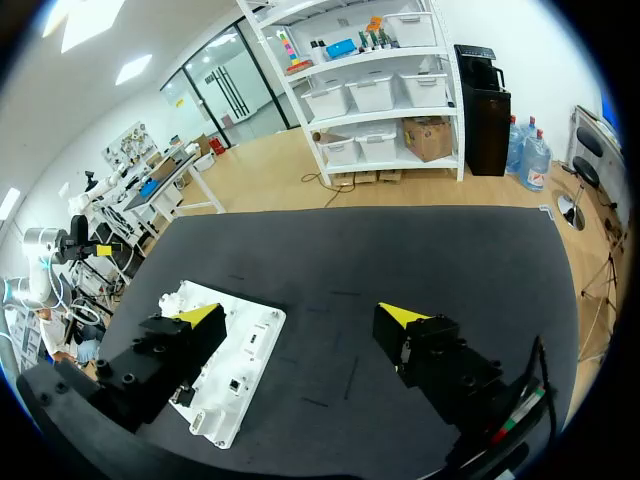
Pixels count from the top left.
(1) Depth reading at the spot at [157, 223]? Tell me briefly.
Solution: Estimated at 95.1 inches.
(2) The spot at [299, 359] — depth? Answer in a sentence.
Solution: The camera is 9.6 inches from the spot at [299, 359].
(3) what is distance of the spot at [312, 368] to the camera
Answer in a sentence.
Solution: Its depth is about 9.1 inches.
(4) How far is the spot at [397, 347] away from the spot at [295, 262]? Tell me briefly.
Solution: roughly 11.5 inches
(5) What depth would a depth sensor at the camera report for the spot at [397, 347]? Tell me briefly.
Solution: About 3.1 inches from the camera.
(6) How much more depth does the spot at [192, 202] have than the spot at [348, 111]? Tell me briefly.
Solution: By about 45.2 inches.
